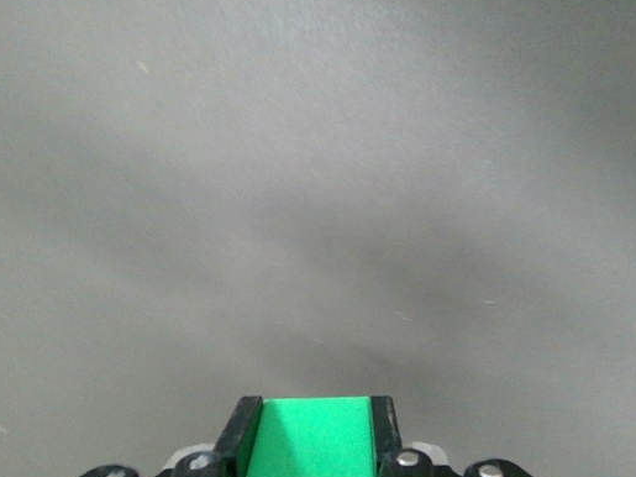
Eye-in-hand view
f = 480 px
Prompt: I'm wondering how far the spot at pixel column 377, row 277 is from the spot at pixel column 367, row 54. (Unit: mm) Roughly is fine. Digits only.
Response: 119

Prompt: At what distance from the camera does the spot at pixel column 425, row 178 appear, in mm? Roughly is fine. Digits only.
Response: 257

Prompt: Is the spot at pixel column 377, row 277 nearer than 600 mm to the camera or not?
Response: yep

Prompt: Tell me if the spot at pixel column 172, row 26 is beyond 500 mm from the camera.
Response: nope

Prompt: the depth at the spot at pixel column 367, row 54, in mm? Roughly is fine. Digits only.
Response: 246

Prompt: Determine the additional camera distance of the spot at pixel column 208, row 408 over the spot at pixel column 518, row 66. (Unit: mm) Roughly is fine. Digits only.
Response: 72

